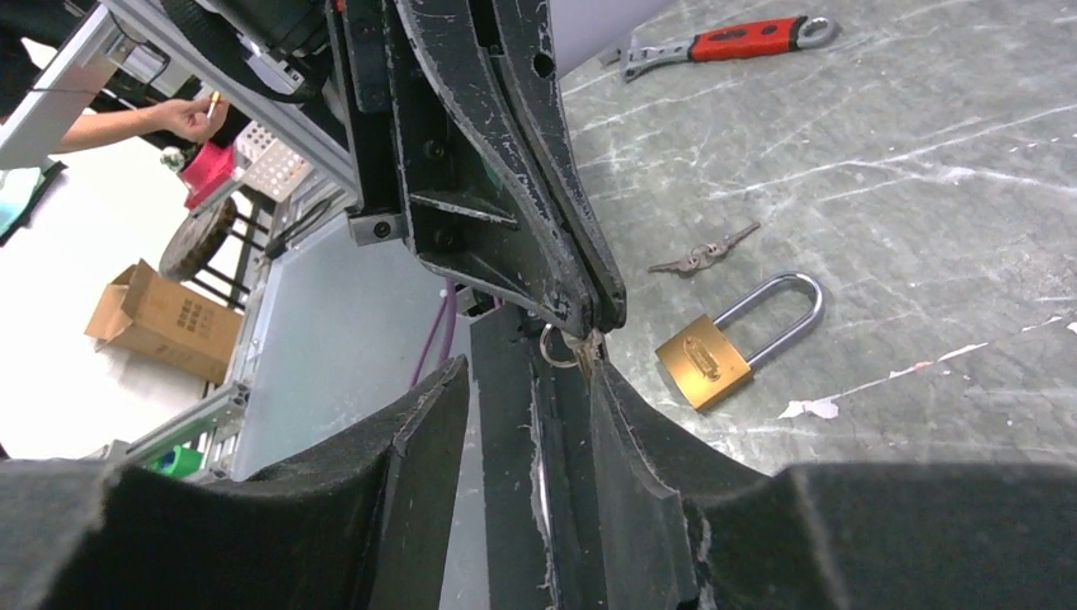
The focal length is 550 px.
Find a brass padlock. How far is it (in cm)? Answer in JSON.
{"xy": [705, 362], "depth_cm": 36.8}
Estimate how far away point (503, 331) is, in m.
0.51
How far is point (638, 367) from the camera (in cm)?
41.4
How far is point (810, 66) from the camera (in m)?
0.47
